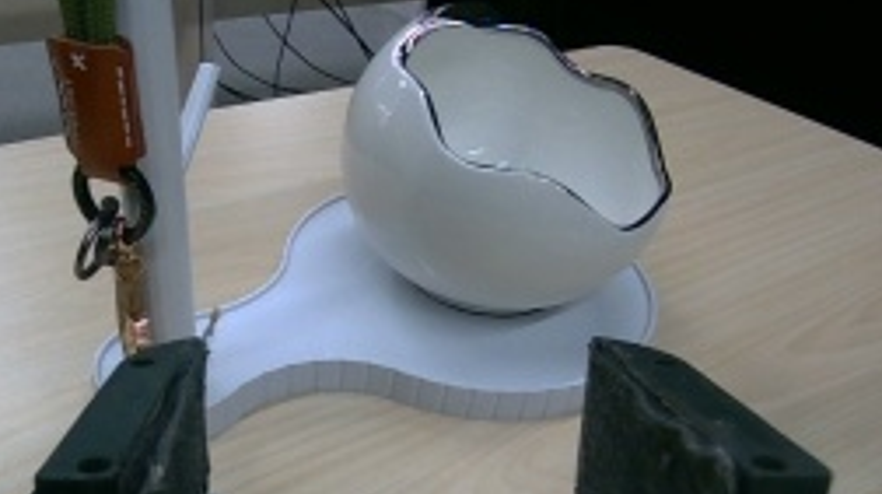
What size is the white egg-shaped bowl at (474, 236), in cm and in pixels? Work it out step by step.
Real span ≈ 12.2 cm
Edge pixels: (359, 87), (638, 255)
Span in the image = √((638 - 359)² + (255 - 87)²) = 326 px
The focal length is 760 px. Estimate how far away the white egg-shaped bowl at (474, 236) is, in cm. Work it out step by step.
Distance from the camera = focal length × real span / span in the image = 760 × 12.2 / 326 = 28.4 cm
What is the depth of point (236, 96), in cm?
205.3
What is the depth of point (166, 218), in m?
0.234
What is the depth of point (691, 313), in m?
0.357
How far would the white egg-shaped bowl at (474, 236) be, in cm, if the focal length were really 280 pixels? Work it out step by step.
Distance from the camera = focal length × real span / span in the image = 280 × 12.2 / 326 = 10.5 cm
